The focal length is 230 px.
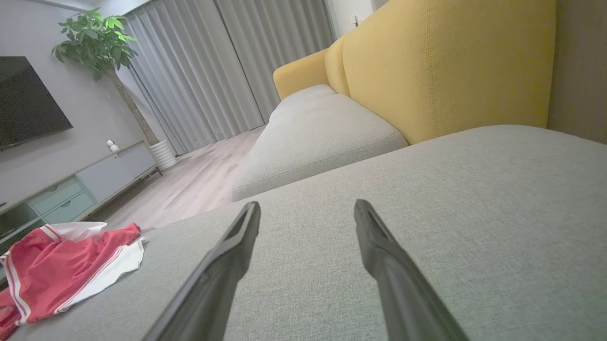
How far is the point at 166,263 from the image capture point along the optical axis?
0.36 metres

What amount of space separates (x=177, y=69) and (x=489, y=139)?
4.17 meters

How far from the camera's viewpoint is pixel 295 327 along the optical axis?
205 millimetres

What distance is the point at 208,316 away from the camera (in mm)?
63

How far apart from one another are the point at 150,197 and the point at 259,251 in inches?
98.01

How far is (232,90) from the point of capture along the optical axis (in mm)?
3632

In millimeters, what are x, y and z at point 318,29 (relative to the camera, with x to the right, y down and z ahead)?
(214, -2286, 3296)

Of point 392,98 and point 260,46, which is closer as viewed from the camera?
point 392,98

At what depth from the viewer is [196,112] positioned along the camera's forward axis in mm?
3766

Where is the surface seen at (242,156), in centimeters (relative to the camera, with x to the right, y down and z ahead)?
(-65.1, -34.3, 246.3)

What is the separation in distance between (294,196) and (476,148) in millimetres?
306

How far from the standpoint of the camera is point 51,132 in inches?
82.27

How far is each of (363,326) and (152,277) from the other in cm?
31.3

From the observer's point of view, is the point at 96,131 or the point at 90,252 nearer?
the point at 90,252

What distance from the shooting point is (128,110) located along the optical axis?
317.4 cm

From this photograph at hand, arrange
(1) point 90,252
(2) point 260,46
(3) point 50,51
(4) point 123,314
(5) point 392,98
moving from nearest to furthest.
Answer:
1. (4) point 123,314
2. (1) point 90,252
3. (5) point 392,98
4. (3) point 50,51
5. (2) point 260,46

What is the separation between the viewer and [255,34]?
10.827 feet

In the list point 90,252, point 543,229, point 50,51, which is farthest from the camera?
point 50,51

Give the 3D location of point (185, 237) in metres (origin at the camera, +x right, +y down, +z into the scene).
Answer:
(-0.215, 0.089, 0.420)

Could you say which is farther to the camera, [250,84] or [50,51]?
[250,84]

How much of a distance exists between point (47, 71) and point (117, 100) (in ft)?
2.67

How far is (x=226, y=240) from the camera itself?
8.6 centimetres

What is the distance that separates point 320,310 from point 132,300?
27.0cm
